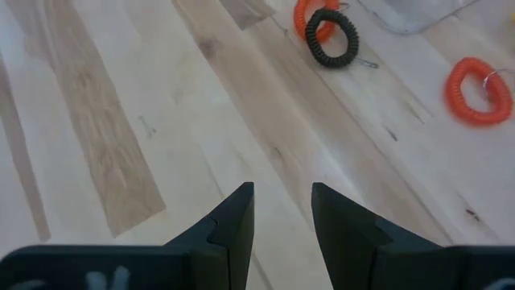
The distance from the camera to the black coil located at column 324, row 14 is 22.5 cm.
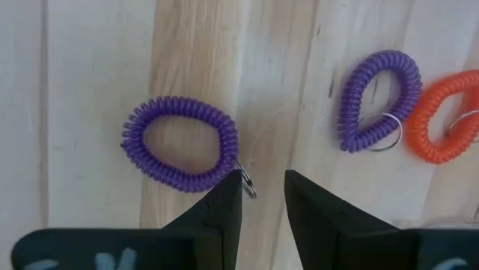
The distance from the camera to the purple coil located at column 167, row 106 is 11.5 cm.
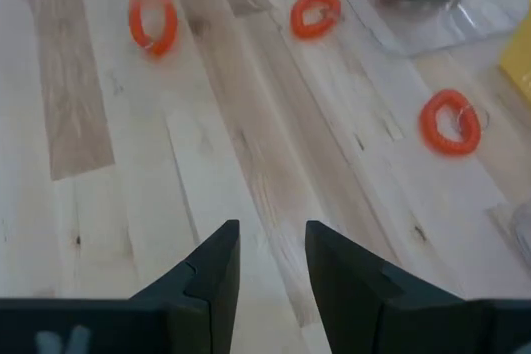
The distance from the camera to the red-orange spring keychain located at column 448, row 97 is 26.2 cm.
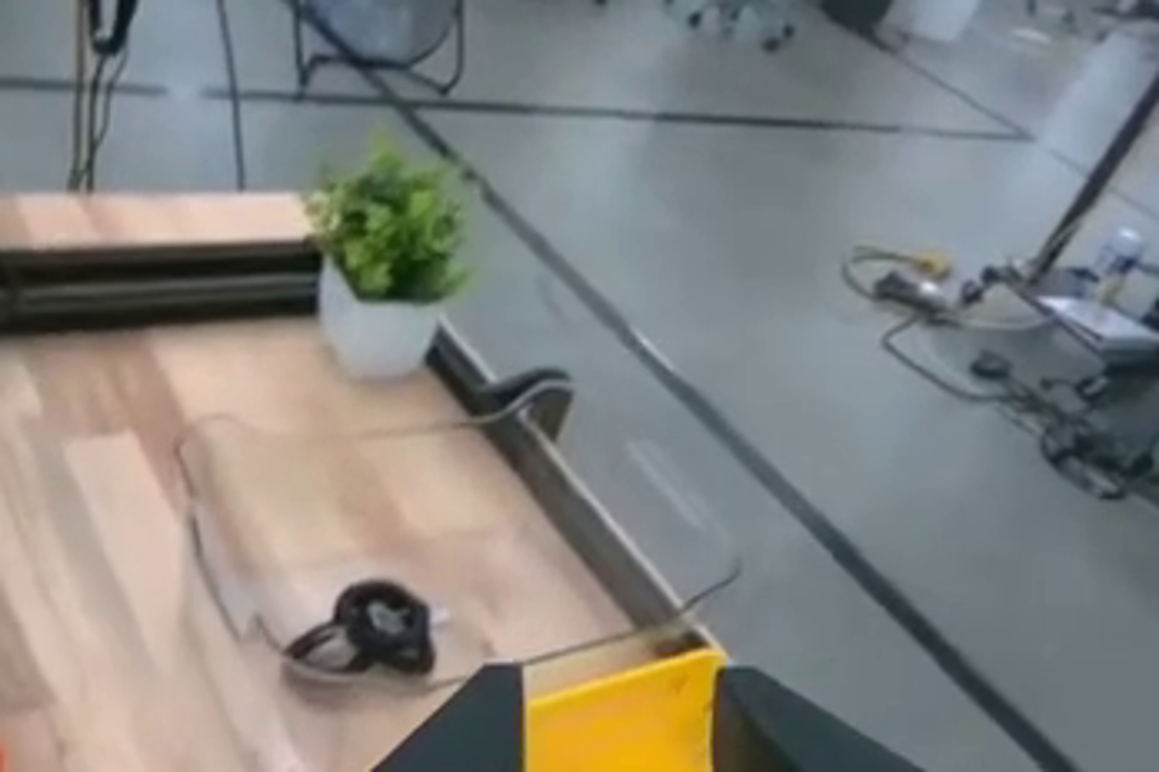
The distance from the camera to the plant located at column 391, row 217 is 66.6 cm.
